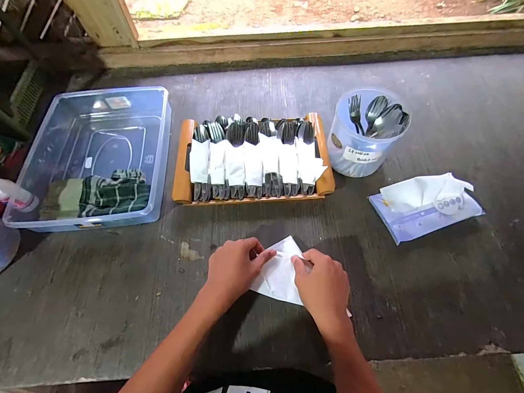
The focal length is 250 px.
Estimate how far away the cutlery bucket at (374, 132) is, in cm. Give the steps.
Edges: (363, 88), (363, 177)
True span ≈ 19.3 cm
Span in pixels = 177 - 88 = 89 px
Depth = focal length × true span / span in pixels = 250 × 19.3 / 89 = 54.2 cm
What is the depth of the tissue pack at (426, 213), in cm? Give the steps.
Edges: (381, 219), (473, 186)
True span ≈ 19.9 cm
Span in pixels = √((473 - 381)² + (219 - 186)²) = 98 px
Depth = focal length × true span / span in pixels = 250 × 19.9 / 98 = 50.8 cm
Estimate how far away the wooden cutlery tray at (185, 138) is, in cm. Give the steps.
Edges: (175, 166), (329, 159)
True span ≈ 35.3 cm
Span in pixels = √((329 - 175)² + (166 - 159)²) = 154 px
Depth = focal length × true span / span in pixels = 250 × 35.3 / 154 = 57.3 cm
